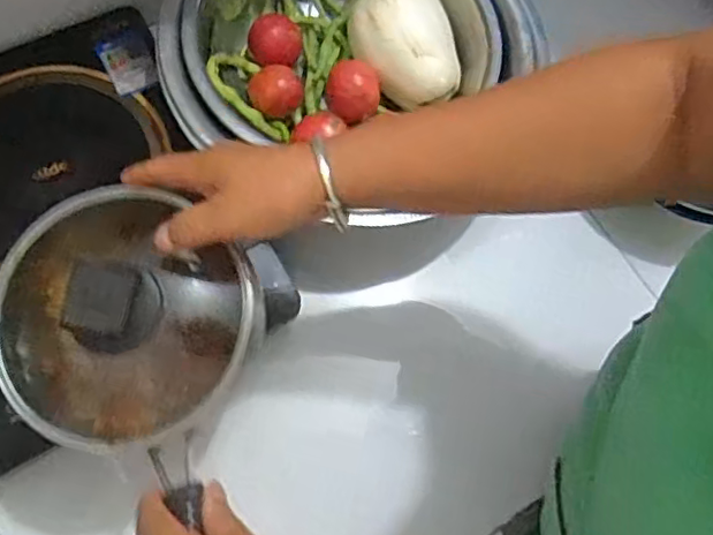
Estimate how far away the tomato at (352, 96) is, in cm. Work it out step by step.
Edge pixels: (352, 57), (352, 126)
Real size ≈ 6.5 cm
Size in pixels = 126 - 57 = 69 px
Focal length ≈ 670 px
Distance from the camera = focal length * real size / size in pixels = 670 * 6.5 / 69 = 63.1 cm
